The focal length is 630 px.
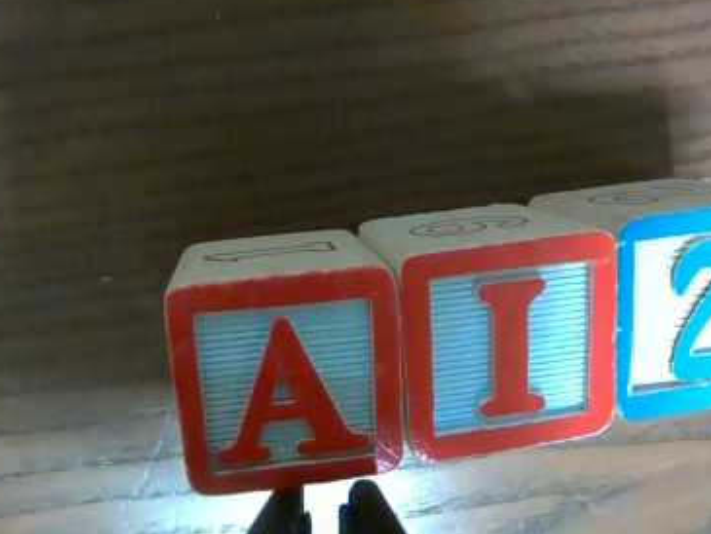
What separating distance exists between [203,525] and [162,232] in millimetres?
56

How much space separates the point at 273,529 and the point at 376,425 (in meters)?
0.019

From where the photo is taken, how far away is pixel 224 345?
0.079 meters

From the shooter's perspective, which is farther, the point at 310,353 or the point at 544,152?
the point at 544,152

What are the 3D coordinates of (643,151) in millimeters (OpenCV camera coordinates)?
(52, -21, 117)

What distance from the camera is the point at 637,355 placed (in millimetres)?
91

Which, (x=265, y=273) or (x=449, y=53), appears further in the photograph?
(x=449, y=53)

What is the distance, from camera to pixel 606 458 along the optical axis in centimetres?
13.1

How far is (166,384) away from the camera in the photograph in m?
0.110

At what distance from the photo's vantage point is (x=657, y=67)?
115 millimetres

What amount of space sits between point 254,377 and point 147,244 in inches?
1.47

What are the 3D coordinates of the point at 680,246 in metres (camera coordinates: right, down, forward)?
(0.044, -0.003, 0.089)

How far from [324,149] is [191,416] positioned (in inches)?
1.96

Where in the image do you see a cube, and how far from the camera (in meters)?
(287,381), 0.081 meters

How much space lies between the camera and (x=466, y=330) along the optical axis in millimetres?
85

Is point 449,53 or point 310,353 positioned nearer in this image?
point 310,353

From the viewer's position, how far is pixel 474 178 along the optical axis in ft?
0.369

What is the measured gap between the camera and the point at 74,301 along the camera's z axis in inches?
4.10
